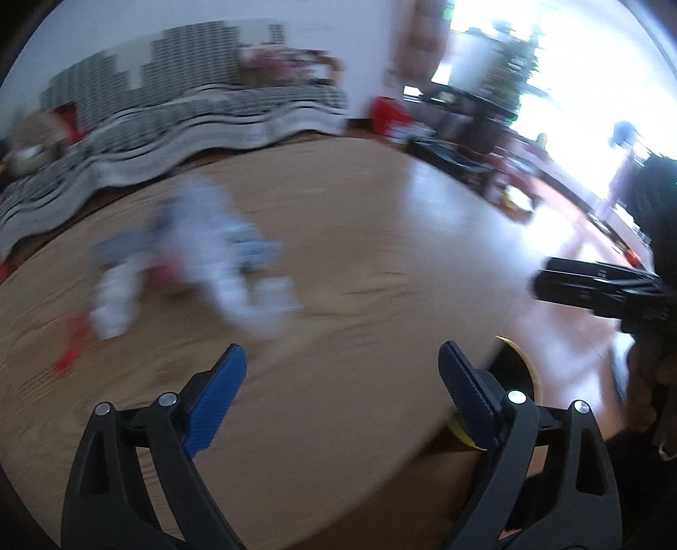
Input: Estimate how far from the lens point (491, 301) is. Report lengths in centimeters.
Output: 27.7 centimeters.
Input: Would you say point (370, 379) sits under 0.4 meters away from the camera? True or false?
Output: True.
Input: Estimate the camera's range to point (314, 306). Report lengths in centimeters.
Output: 24.6 centimeters.
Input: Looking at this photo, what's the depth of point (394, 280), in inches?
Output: 11.1 inches.
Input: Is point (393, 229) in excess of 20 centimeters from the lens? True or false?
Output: True.
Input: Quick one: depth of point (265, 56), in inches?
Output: 35.5 inches.
